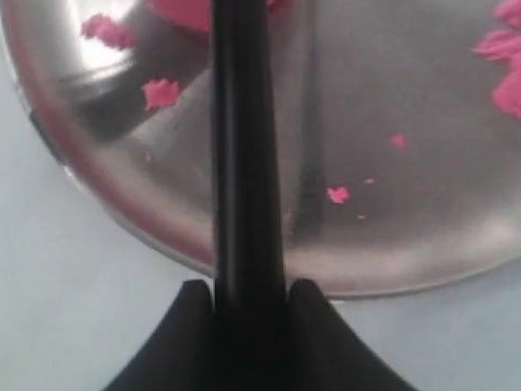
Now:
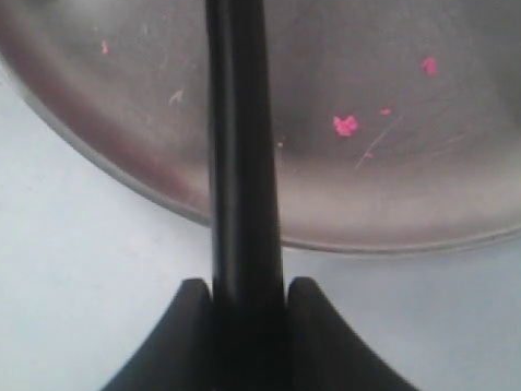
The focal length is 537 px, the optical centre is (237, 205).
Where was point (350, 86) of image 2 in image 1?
[338, 164]
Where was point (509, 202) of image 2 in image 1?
[483, 242]
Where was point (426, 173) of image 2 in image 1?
[410, 225]
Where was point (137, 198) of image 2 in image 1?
[182, 270]
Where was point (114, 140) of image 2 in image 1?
[160, 226]
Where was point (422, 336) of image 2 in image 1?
[433, 369]
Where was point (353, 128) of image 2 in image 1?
[344, 196]
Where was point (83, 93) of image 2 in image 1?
[136, 194]
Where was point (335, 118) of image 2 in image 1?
[329, 189]
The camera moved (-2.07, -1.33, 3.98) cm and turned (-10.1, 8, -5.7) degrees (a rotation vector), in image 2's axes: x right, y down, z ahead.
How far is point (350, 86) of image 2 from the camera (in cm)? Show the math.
Match in image 1: (338, 164)
Lens distortion: small
Corrected for the turn = (338, 164) rotated by (10.1, -8, 5.7) degrees = (272, 75)
Parallax in x = 272 - 350 = -78 px
Pixels from centre = 272 - 237 = 35 px
Depth = (focal length * move right - pixels from centre * move ahead) / parallax = (537 * (-2.07) - 35 * 3.98) / (-78) = (-1111.59 - 139.3) / (-78) = -1250.89 / (-78) = 16.0 cm
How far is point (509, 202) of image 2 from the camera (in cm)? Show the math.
Match in image 1: (483, 242)
Lens distortion: small
Corrected for the turn = (483, 242) rotated by (10.1, -8, 5.7) degrees = (397, 167)
Parallax in x = 397 - 509 = -112 px
Pixels from centre = 397 - 237 = 160 px
Depth = (focal length * move right - pixels from centre * move ahead) / parallax = (537 * (-2.07) - 160 * 3.98) / (-112) = (-1111.59 - 636.8) / (-112) = -1748.39 / (-112) = 15.6 cm
